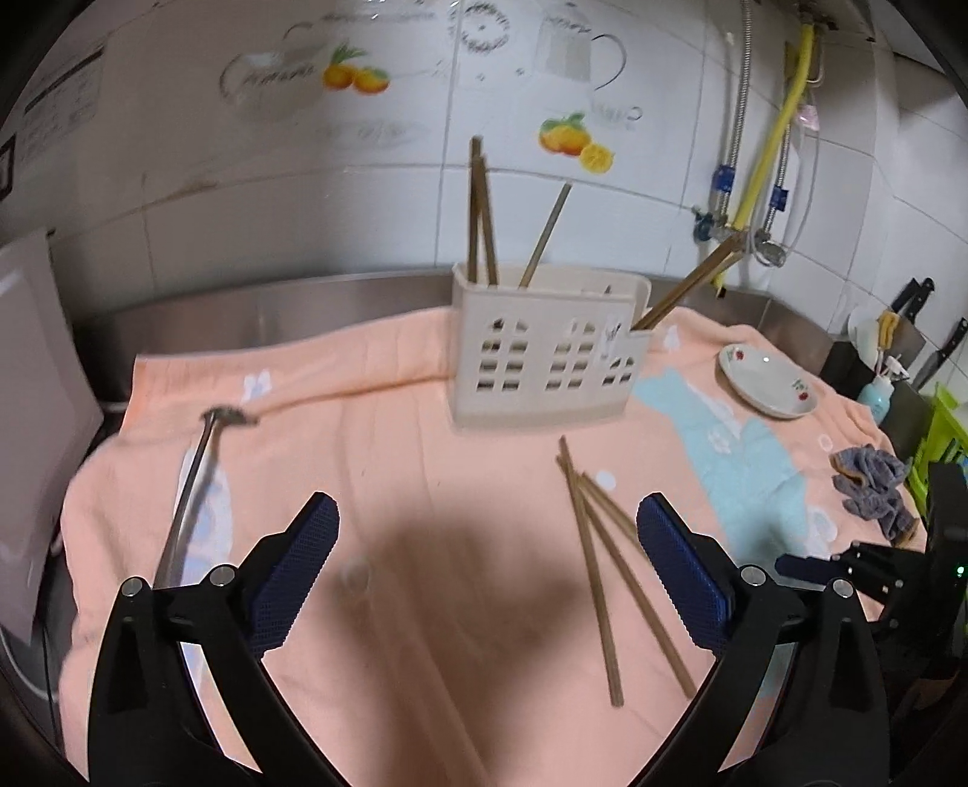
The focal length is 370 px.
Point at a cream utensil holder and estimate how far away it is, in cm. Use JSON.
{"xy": [547, 348], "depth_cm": 30.5}
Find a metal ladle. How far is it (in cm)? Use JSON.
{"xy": [179, 519], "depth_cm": 19.9}
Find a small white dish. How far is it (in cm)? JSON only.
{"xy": [769, 381], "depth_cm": 48.1}
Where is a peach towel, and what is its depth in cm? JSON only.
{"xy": [423, 496], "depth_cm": 27.9}
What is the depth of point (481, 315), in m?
0.278
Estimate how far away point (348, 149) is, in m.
0.283
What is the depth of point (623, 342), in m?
0.323
